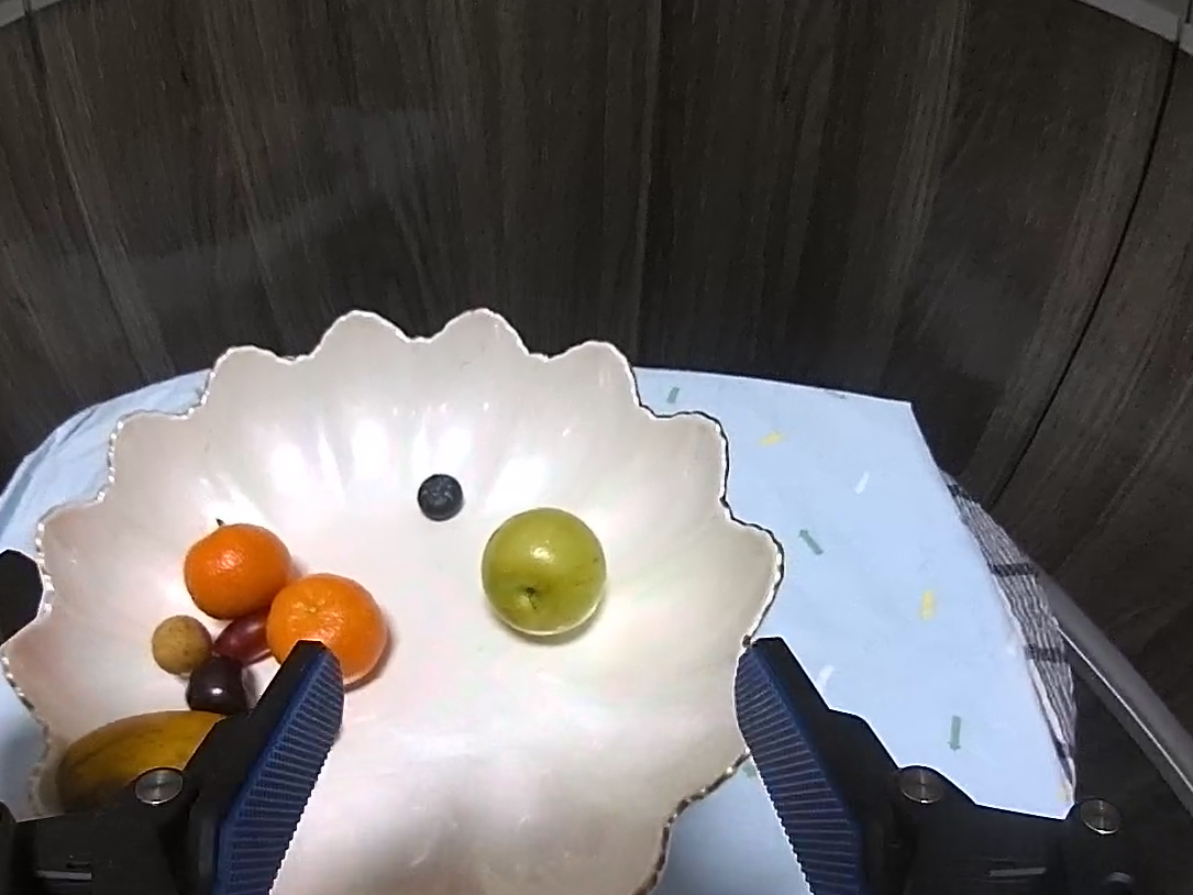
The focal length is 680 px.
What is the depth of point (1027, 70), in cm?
22.5
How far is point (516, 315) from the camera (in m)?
0.587
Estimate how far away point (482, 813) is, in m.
0.217
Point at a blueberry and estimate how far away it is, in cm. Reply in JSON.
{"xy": [439, 497], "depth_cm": 30.6}
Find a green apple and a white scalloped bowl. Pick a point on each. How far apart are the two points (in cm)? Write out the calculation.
Green apple: pixel (542, 572), depth ≈ 24.1 cm
White scalloped bowl: pixel (506, 785), depth ≈ 22.4 cm
Difference in the image plane ≈ 7.7 cm
Depth difference = 24.1 - 22.4 = 1.7 cm
Distance = sqrt(difference in the image plane^2 + depth difference^2) = sqrt(7.7^2 + 1.7^2) = 7.9 cm
